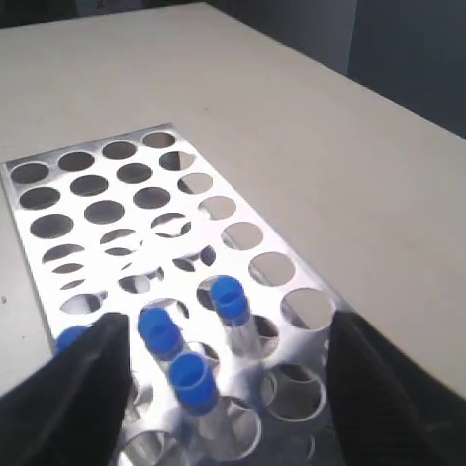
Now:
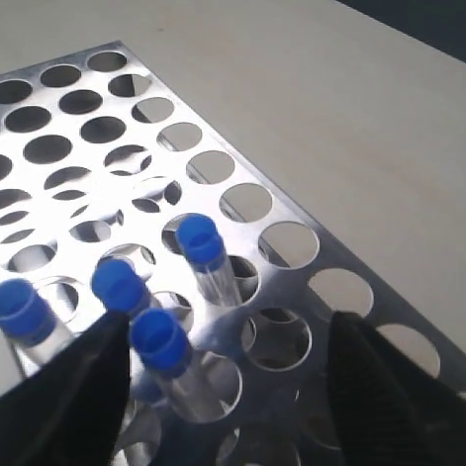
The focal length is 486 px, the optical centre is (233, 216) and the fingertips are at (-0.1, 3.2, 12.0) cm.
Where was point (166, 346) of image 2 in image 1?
[196, 384]
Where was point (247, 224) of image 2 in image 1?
[272, 287]
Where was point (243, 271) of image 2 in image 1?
[267, 331]
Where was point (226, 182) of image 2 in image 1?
[255, 249]
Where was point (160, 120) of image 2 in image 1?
[201, 192]
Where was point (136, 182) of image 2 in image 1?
[176, 244]
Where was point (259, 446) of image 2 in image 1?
out of view
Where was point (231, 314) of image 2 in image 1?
[253, 367]
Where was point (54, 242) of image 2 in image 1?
[104, 291]
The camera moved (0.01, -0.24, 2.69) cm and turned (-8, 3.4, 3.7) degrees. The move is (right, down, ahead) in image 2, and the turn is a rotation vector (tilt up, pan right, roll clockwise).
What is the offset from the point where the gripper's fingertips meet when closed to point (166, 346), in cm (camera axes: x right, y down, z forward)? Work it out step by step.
In image 1: (196, 384)
Lens distortion: small
Corrected for the turn = (196, 384) rotated by (8, -3.4, -3.7) degrees = (177, 315)
Parallax in y = 315 − 346 = -31 px
Pixels from centre = 315 − 216 = 99 px
Depth = (focal length × move down − pixels from centre × move ahead) / parallax = (486 × (-0.24) − 99 × 2.69) / (-31) = (-116.64 − 266.31) / (-31) = -382.95 / (-31) = 12.4 cm
Right of the camera = (x − centre x) × depth / focal length = (166 − 233) × 12.4 / 486 = -1.7 cm
Down from the camera = (y − centre y) × depth / focal length = (346 − 216) × 12.4 / 486 = 3.3 cm
Offset = (right, down, depth) − fingertips = (-1.7, 3.3, 12.4) − (-0.1, 3.2, 12.0) = (-1.6, 0.1, 0.4) cm
Between the fingers? yes
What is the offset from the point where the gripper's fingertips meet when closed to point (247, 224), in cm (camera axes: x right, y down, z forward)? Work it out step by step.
In image 1: (272, 287)
Lens distortion: small
Corrected for the turn = (272, 287) rotated by (8, -3.4, -3.7) degrees = (245, 217)
Parallax in y = 217 − 224 = -7 px, too small to triangulate
Depth by eye ≈ 18.3 cm
Right of the camera = (x − centre x) × depth / focal length = (247 − 233) × 18.3 / 486 = 0.5 cm
Down from the camera = (y − centre y) × depth / focal length = (224 − 216) × 18.3 / 486 = 0.3 cm
Offset = (right, down, depth) − fingertips = (0.5, 0.3, 18.3) − (-0.1, 3.2, 12.0) = (0.6, -2.9, 6.3) cm
Between the fingers? no
